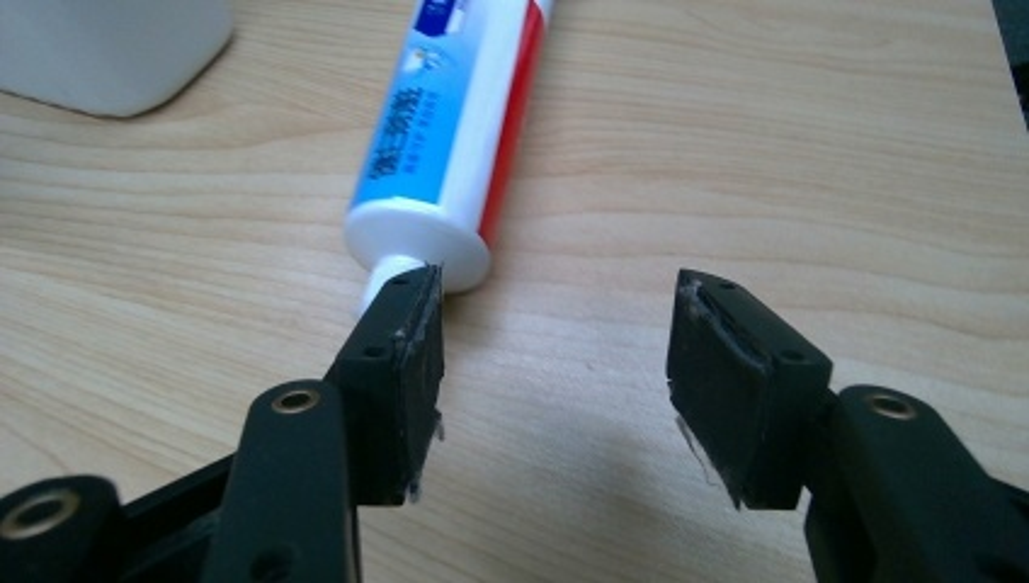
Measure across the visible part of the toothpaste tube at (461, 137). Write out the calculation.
True size ≈ 3.7 cm
Endpoints: (379, 118), (514, 150)
Size in the image = √((514 − 379)² + (150 − 118)²) = 139 px
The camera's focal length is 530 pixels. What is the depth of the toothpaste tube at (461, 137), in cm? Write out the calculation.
Depth = focal length × true size ÷ size in the image = 530 × 3.7 ÷ 139 = 14.1 cm
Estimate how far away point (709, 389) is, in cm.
8.8
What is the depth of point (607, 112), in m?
0.186
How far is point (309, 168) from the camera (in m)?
0.177
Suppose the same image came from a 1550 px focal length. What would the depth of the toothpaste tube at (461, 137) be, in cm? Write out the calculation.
Depth = focal length × true size ÷ size in the image = 1550 × 3.7 ÷ 139 = 41.3 cm
